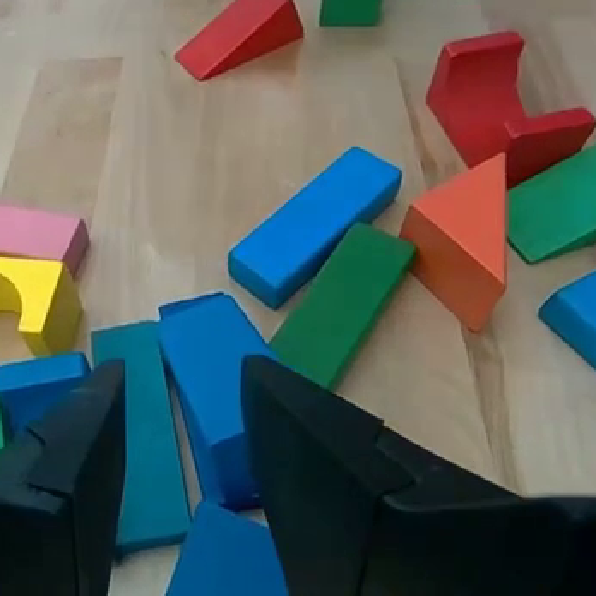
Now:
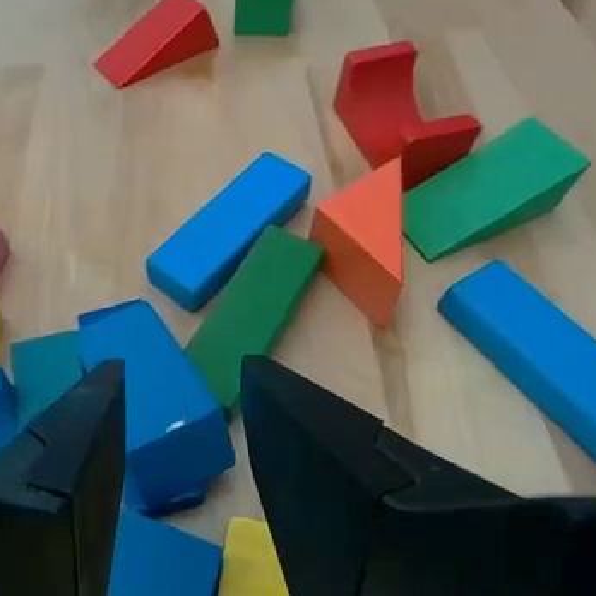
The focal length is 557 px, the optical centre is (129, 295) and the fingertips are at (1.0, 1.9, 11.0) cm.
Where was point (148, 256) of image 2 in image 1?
[230, 249]
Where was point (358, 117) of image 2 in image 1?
[455, 111]
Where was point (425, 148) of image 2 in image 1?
[531, 144]
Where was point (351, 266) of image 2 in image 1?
[446, 266]
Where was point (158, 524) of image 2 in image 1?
[238, 518]
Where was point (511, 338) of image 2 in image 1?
out of view
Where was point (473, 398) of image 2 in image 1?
[577, 408]
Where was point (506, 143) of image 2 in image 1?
out of view
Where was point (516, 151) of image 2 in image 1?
out of view
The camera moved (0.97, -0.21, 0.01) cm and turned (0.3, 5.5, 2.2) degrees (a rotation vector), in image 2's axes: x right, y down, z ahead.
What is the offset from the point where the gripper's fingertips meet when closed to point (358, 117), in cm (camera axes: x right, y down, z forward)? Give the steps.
Same point in image 1: (455, 111)
Lens distortion: small
With the camera's turn undone = (455, 111) rotated by (-0.3, -5.5, -2.2) degrees = (380, 112)
Disparity in x = 380 - 358 = 22 px
Pixels from centre = 380 - 129 = 251 px
Depth = (focal length * move right - pixels from centre * move ahead) / disparity = (557 * 0.97 - 251 * 0.01) / 22 = (540.29 - 2.51) / 22 = 537.78 / 22 = 24.4 cm
Right of the camera = (x - centre x) * depth / focal length = (358 - 129) * 24.4 / 557 = 10.0 cm
Down from the camera = (y - centre y) * depth / focal length = (117 - 295) * 24.4 / 557 = -7.8 cm
Offset = (right, down, depth) - fingertips = (10.0, -7.8, 24.4) - (1.0, 1.9, 11.0) = (9.0, -9.7, 13.4) cm
Would the fingertips close on that exact spot? no
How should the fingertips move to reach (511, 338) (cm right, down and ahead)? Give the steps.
Same point in image 1: out of view, so can't triangulate
Depth by eye ~ 17.8 cm
Right of the camera ~ 12.4 cm
Down from the camera ~ 1.4 cm
Offset = (right, down, depth) - fingertips = (12.4, 1.4, 17.8) - (1.0, 1.9, 11.0) = (11.4, -0.5, 6.8) cm
Would the fingertips close on that exact spot? no
